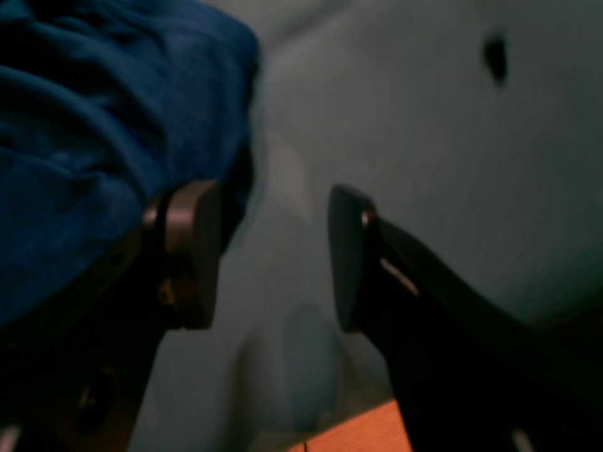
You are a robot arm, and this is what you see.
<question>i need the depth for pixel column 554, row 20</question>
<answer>15.6cm.</answer>
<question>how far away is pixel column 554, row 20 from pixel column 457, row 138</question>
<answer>6.6cm.</answer>
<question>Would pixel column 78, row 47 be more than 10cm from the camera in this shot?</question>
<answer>Yes.</answer>
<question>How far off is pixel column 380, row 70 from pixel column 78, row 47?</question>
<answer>16.5cm.</answer>
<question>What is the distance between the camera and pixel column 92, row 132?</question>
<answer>18.2cm.</answer>
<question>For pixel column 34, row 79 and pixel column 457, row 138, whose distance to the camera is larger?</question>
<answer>Pixel column 34, row 79.</answer>
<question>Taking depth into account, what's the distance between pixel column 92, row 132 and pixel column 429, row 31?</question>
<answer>18.1cm.</answer>
